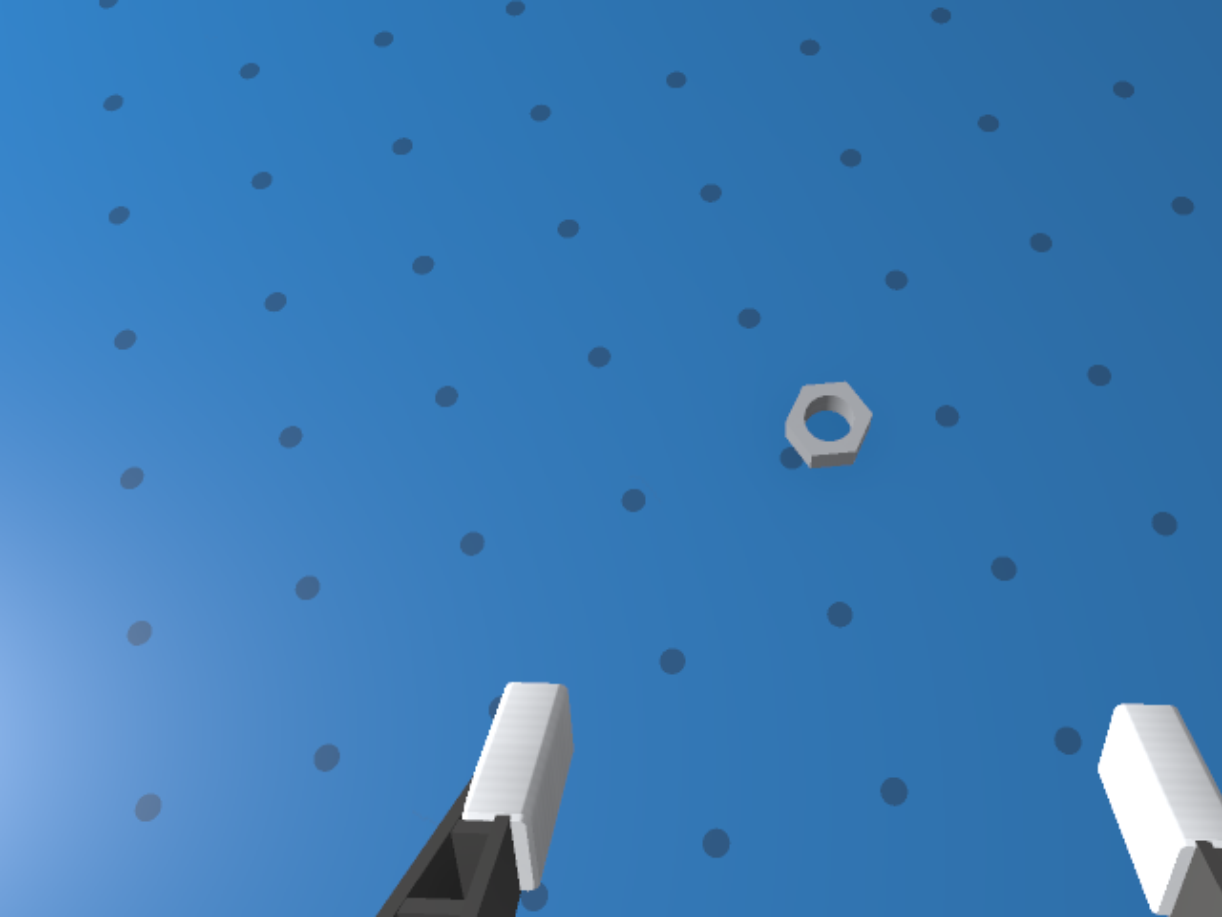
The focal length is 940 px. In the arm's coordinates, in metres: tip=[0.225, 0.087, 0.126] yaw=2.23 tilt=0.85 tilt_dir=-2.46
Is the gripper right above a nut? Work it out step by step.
Nut: pixel (827, 402)
Going straight down, the gripper lands at: (816, 752)
Offset right in the picture ≈ 0.002 m
Offset up in the picture ≈ 0.073 m
Picture right, in the arm's axes = (cos(yaw), sin(yaw)) = (cos(2.23), sin(2.23)) = (-0.612, 0.790)
Picture up, in the arm's axes = (-sin(yaw), cos(yaw)) = (-0.790, -0.612)
Move = offset right * picture right + offset up * picture up = 0.002 * (-0.612, 0.790) + 0.073 * (-0.790, -0.612) = (-0.059, -0.043) m
New position = tip + move = (0.225, 0.087) + (-0.059, -0.043) = (0.166, 0.044) m
Length of the move = sqrt((-0.059)^2 + (-0.043)^2) = 0.073 m
Lined up (within 0.02 m)? 0.073 >= 0.02, so no
